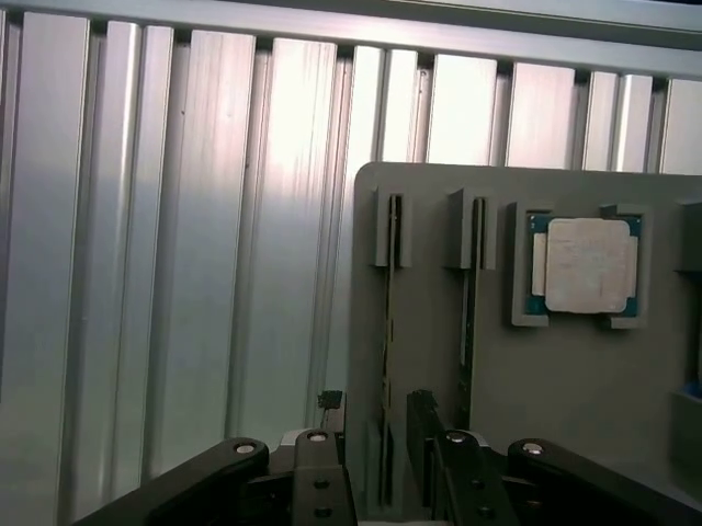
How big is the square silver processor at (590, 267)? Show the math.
Real size ≈ 4.3 cm
Edge pixels: (590, 218), (590, 312)
Size in pixels = 312 − 218 = 94 px
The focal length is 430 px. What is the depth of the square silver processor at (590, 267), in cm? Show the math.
Depth = focal length × real size ÷ size in pixels = 430 × 4.3 ÷ 94 = 19.7 cm
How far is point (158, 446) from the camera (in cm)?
21.2
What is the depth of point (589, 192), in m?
0.207
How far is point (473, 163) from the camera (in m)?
0.213
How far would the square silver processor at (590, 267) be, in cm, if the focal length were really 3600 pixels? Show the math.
Depth = focal length × real size ÷ size in pixels = 3600 × 4.3 ÷ 94 = 164.7 cm
